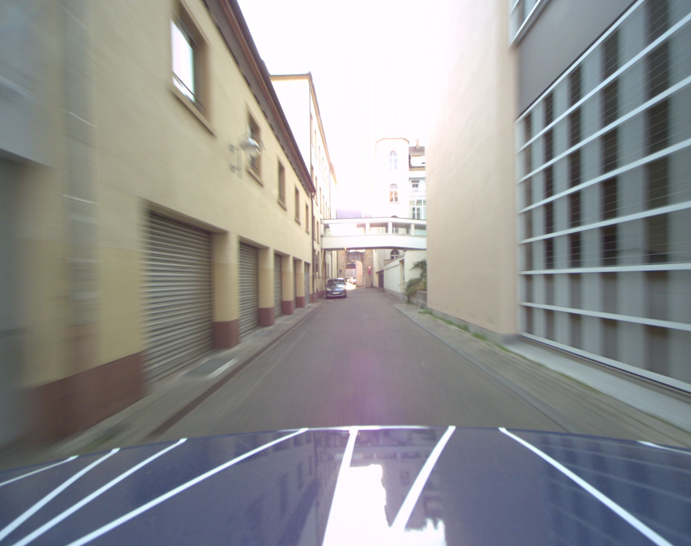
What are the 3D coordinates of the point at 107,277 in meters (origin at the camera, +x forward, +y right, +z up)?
(3.65, -2.93, -0.06)

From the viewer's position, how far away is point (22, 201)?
2867 mm

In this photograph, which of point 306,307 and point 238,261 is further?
point 306,307

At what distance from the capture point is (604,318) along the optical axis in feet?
11.8

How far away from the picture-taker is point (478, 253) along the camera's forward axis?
658cm

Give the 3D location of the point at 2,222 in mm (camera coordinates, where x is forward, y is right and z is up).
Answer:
(2805, -3183, 462)

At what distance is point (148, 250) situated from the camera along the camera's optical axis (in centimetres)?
499

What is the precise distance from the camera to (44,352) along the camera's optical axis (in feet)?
9.46

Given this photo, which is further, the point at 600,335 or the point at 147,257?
the point at 147,257

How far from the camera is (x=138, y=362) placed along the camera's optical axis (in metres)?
4.09

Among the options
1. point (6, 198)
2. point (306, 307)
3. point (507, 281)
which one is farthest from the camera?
point (306, 307)

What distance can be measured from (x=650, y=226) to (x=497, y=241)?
2.71m

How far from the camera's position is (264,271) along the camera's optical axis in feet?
34.1

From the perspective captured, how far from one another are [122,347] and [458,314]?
7400mm

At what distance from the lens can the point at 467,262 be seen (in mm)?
7266

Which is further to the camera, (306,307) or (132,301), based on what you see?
(306,307)

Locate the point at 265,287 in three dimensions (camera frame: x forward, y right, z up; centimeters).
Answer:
(1039, -284, -54)

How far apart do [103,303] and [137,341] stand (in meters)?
0.79

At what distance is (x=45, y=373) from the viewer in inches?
114

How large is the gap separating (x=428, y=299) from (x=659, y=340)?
8424mm

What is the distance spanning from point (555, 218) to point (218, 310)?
18.1 meters

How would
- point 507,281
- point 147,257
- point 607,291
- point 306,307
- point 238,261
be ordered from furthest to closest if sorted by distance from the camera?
point 306,307 > point 238,261 > point 507,281 > point 147,257 > point 607,291

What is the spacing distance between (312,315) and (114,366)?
10.9m
